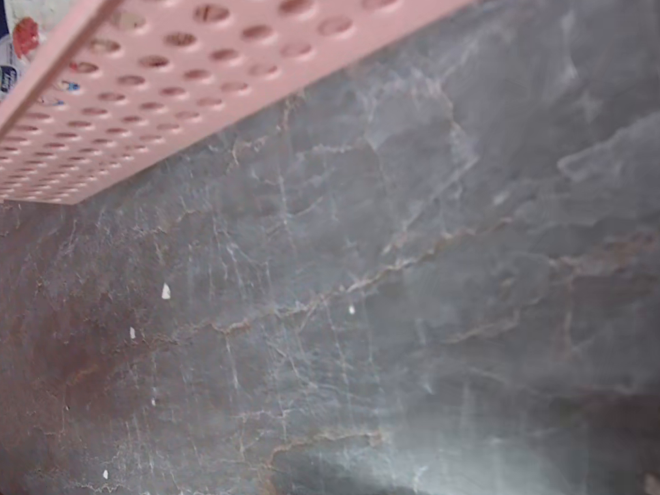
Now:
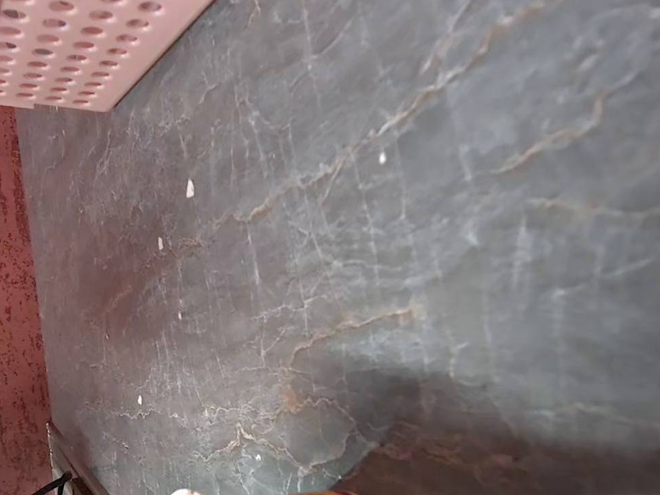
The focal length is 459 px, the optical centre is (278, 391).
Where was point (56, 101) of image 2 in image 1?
[28, 197]
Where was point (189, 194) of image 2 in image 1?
[165, 296]
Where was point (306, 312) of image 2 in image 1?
[284, 420]
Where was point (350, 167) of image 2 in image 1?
[323, 310]
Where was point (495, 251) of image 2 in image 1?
[446, 401]
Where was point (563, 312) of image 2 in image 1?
[500, 455]
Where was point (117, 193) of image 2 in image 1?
[83, 278]
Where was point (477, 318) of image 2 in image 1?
[434, 449]
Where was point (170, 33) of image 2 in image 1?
[150, 161]
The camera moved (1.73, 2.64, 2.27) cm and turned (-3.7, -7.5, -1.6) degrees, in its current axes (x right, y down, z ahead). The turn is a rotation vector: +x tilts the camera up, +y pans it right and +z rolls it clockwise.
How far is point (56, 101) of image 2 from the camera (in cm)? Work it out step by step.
Match in image 1: (28, 197)
Lens distortion: small, but non-square pixels can throw off triangulation
Estimated depth ≈ 27.4 cm
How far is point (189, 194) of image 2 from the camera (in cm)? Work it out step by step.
Match in image 1: (165, 296)
Lens distortion: small, but non-square pixels can throw off triangulation
Estimated depth ≈ 23.0 cm
